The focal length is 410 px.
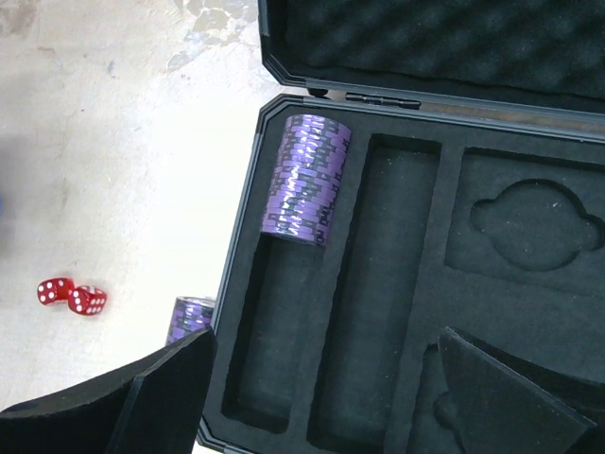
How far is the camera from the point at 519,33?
204 mm

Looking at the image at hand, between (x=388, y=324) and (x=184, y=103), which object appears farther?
(x=184, y=103)

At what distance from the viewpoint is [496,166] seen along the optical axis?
0.724 feet

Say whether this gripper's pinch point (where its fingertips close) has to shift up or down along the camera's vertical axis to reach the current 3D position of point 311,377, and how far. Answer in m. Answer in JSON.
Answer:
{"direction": "down", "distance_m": 0.044}

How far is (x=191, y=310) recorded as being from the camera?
26.1cm

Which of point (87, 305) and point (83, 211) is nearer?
point (87, 305)

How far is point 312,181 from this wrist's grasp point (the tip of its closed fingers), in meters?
0.101

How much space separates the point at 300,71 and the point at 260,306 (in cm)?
14.5

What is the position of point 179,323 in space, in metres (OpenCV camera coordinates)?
(-0.077, 0.061, 0.263)

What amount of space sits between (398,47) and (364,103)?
0.116 feet

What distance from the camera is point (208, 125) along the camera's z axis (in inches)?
12.66

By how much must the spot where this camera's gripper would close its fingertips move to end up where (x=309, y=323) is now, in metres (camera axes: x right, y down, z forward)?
(-0.005, 0.016, 0.083)

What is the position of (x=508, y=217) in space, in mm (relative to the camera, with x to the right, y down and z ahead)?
(117, -6, 224)

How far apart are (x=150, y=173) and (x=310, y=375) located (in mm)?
203

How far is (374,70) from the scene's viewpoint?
0.239 metres

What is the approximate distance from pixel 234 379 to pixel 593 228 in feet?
0.715

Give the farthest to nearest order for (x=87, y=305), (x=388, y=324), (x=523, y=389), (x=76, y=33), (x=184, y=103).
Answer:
1. (x=76, y=33)
2. (x=184, y=103)
3. (x=87, y=305)
4. (x=388, y=324)
5. (x=523, y=389)

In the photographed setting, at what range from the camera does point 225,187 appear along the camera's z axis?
0.310 metres

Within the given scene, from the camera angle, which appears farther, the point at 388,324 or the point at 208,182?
the point at 208,182

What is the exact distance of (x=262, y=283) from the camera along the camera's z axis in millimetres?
253

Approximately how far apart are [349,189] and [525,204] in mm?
100

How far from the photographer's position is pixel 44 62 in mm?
373

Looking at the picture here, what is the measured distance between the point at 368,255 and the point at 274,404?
105mm

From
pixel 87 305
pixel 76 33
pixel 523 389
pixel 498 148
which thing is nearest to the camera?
pixel 523 389

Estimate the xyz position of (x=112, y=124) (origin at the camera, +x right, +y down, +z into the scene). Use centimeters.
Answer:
(-15.4, -8.3, 34.5)

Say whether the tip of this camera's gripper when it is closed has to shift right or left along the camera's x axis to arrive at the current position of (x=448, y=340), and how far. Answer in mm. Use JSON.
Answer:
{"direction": "right", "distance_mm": 39}

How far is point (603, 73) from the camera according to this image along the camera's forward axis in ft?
0.655
